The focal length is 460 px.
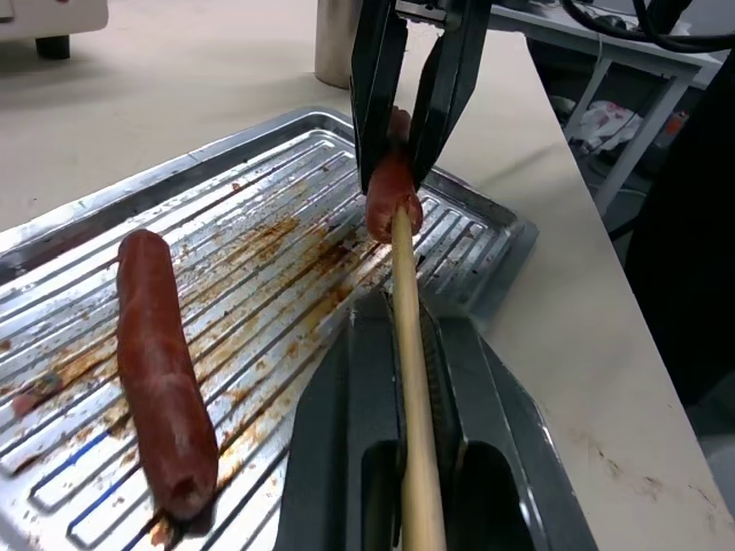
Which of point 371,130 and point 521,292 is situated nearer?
point 371,130

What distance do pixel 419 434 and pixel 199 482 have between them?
0.190 ft

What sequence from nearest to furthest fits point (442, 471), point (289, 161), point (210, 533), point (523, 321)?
point (442, 471)
point (210, 533)
point (523, 321)
point (289, 161)

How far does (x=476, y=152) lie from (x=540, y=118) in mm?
119

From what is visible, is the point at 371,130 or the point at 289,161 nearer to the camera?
the point at 371,130

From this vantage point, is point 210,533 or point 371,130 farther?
point 371,130

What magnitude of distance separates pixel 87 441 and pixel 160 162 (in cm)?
15.5

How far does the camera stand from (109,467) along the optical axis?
108 mm

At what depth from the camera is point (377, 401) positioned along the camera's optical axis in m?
0.06

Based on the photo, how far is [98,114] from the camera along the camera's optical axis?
25.3 centimetres

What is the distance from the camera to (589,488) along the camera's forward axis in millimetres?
132

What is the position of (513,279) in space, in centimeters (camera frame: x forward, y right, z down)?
(18.6, 6.1, 0.1)

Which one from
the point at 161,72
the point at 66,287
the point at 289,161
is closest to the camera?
the point at 66,287

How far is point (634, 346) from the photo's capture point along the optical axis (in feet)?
0.60

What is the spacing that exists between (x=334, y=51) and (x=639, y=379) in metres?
0.29

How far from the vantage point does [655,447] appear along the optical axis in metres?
0.15

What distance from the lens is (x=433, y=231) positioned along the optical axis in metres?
0.21

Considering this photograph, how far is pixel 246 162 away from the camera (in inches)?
8.71

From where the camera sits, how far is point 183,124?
0.859ft

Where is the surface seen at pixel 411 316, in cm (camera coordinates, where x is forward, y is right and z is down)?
(8.9, 0.9, 0.8)

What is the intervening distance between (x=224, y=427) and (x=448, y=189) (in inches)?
6.62

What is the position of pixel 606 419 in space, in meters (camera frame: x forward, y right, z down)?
(0.153, 0.082, 0.048)

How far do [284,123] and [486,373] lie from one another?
0.21 m
